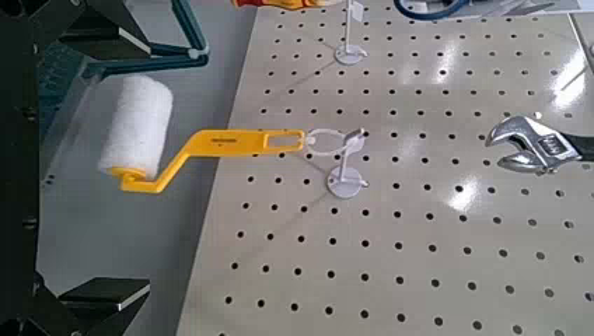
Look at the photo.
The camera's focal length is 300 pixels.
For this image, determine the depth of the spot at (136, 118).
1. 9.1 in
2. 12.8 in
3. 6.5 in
1.

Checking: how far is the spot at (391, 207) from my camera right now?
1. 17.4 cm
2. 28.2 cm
2.

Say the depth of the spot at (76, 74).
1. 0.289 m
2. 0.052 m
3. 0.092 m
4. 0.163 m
1.

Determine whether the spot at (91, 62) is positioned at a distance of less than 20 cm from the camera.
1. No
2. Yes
1.

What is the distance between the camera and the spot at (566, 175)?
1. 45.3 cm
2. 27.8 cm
2.

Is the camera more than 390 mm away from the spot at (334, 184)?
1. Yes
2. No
2.

